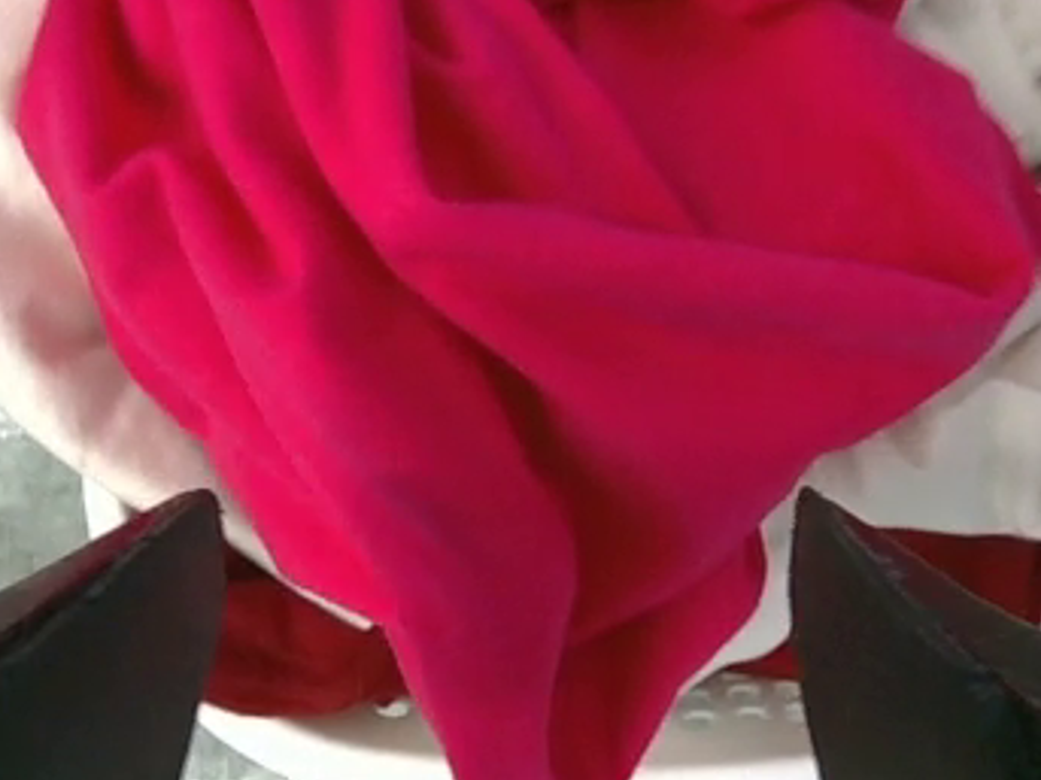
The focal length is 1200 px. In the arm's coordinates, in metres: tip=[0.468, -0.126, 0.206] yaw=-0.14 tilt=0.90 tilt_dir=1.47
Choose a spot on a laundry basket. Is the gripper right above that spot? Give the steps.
Laundry basket: at (732, 751)
Where the gripper would land: (522, 501)
Gap right in the picture ≈ 0.038 m
Gap up in the picture ≈ -0.060 m
Picture right, in the arm's axes = (cos(yaw), sin(yaw)) = (cos(-0.14), sin(-0.14)) = (0.990, -0.140)
Picture up, in the arm's axes = (-sin(yaw), cos(yaw)) = (0.140, 0.990)
Move = gap right · picture right + gap up · picture up = 0.038 · (0.990, -0.140) + (-0.060) · (0.140, 0.990) = (0.029, -0.065) m
Target = tip + move = (0.468, -0.126) + (0.029, -0.065) = (0.497, -0.191) m
Distance to move = √(0.029² + (-0.065)²) = 0.071 m
Lined up (within 0.02 m)? 0.071 ≥ 0.02, so no
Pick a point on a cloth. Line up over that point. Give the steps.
Cloth: at (408, 53)
Where the gripper would land: (522, 501)
Gap right in the picture ≈ -0.016 m
Gap up in the picture ≈ 0.066 m
Picture right, in the arm's axes = (cos(yaw), sin(yaw)) = (cos(-0.14), sin(-0.14)) = (0.990, -0.140)
Picture up, in the arm's axes = (-sin(yaw), cos(yaw)) = (0.140, 0.990)
Move = gap right · picture right + gap up · picture up = -0.016 · (0.990, -0.140) + 0.066 · (0.140, 0.990) = (-0.007, 0.068) m
Target = tip + move = (0.468, -0.126) + (-0.007, 0.068) = (0.461, -0.058) m
Distance to move = √((-0.007)² + 0.068²) = 0.068 m
Lined up to begin with (within 0.02 m)? 0.068 ≥ 0.02, so no
